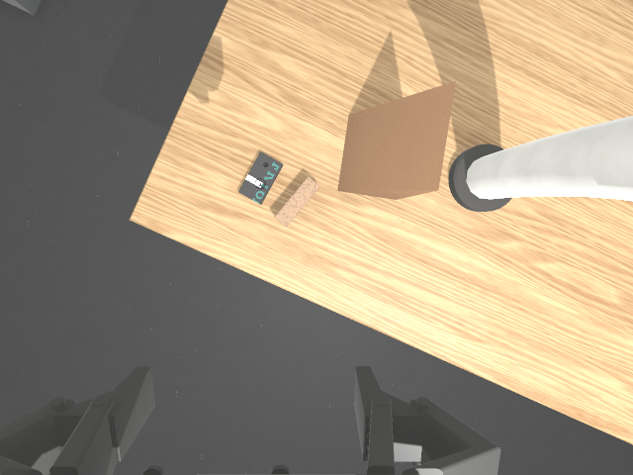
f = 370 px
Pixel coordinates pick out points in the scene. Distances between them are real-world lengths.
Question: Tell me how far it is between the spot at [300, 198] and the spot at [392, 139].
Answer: Roughly 13.6cm.

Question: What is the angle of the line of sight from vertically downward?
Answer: Roughly 4°.

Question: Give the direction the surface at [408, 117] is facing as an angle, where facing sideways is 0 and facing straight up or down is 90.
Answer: Roughly 28°.

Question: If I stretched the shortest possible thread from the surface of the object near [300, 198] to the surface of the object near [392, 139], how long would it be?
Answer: Roughly 2.5cm.

